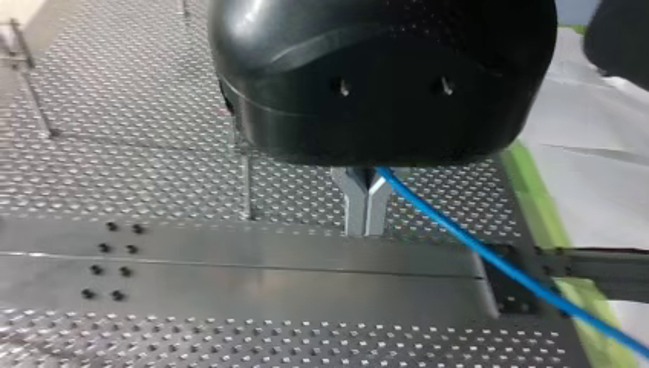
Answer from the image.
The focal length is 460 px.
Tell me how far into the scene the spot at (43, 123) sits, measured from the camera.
~62.7 cm
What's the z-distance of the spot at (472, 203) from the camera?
~64.9 cm
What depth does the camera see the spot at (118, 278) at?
~51.0 cm
